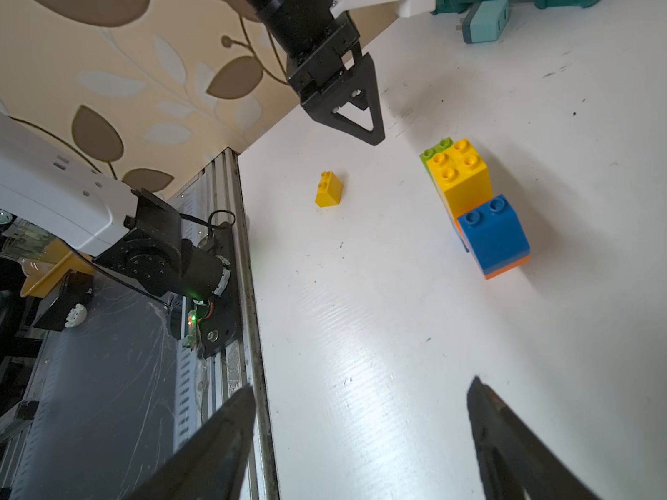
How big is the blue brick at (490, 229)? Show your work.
Actual size: about 4.1 cm
Endpoints: (479, 206), (508, 264)
Size in pixels = sqrt((508 - 479)^2 + (264 - 206)^2) = 65 px
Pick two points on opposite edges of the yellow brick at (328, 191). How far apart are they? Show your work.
Actual size: about 4.1 cm
Endpoints: (326, 206), (333, 173)
Size in pixels = sqrt((333 - 326)^2 + (206 - 173)^2) = 34 px
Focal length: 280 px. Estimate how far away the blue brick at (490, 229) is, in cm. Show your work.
Depth = focal length * actual size / size in pixels = 280 * 4.1 / 65 = 17.7 cm
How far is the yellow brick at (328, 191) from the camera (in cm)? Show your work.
Depth = focal length * actual size / size in pixels = 280 * 4.1 / 34 = 33.8 cm
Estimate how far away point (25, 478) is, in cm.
45.6
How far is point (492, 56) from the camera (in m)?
0.345
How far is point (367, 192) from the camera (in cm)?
35.0
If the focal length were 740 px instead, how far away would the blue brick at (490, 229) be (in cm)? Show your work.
Depth = focal length * actual size / size in pixels = 740 * 4.1 / 65 = 46.7 cm
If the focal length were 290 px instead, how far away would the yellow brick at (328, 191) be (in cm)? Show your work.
Depth = focal length * actual size / size in pixels = 290 * 4.1 / 34 = 35.0 cm
